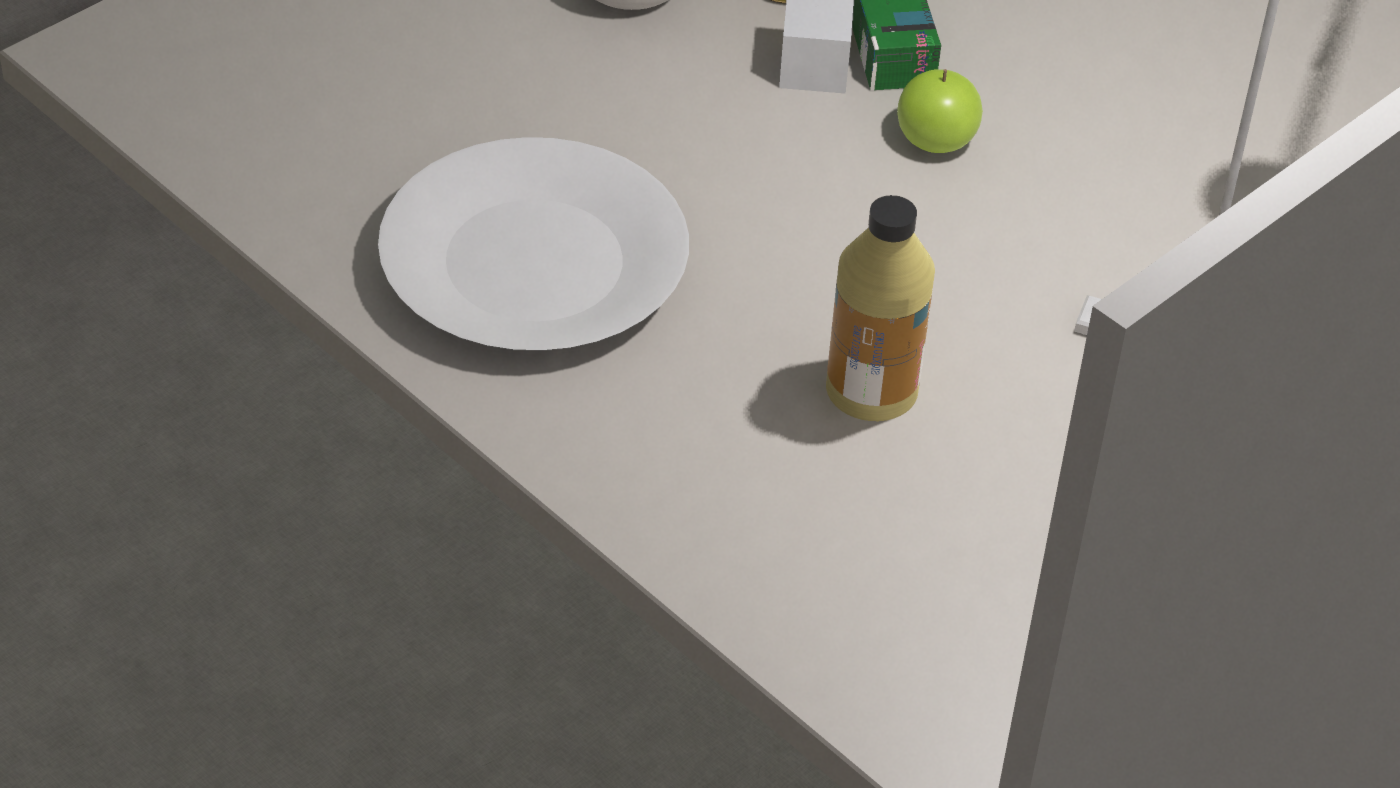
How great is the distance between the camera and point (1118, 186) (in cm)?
207.6

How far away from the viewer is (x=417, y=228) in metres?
1.996

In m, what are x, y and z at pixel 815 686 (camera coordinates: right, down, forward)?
(0.071, 0.179, 1.747)

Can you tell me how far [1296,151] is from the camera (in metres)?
2.111

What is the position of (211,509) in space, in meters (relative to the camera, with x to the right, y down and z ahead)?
(-0.507, 0.120, 2.965)

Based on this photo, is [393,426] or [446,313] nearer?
[446,313]

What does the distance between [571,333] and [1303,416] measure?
0.572 meters

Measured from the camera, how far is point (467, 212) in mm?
2021

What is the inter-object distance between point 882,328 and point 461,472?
4.058 ft

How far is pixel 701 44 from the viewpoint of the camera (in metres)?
2.169

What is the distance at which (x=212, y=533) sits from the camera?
2.942 m

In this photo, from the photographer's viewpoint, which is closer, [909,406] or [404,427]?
[909,406]

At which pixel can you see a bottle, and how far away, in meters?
(880,315), 1.833 meters

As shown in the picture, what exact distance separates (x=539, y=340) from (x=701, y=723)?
3.137ft

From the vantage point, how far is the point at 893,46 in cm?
211.2

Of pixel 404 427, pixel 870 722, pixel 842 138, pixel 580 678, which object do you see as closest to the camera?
pixel 870 722

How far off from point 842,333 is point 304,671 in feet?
3.673

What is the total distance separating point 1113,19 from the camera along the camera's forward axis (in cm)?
221.1
